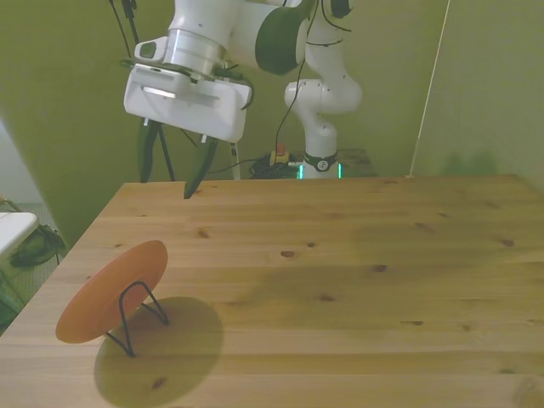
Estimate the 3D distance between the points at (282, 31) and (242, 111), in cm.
13.4
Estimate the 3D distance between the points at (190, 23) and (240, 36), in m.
0.091
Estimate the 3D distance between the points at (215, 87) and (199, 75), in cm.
3.6
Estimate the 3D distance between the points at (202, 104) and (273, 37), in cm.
14.3
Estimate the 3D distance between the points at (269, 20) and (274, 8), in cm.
2.3
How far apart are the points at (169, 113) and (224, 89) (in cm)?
9.5
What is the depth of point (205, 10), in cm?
43.5
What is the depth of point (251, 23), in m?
0.491
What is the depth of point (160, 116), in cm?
48.9
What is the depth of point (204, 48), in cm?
44.4
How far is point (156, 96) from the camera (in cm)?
48.9
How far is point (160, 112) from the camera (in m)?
0.488
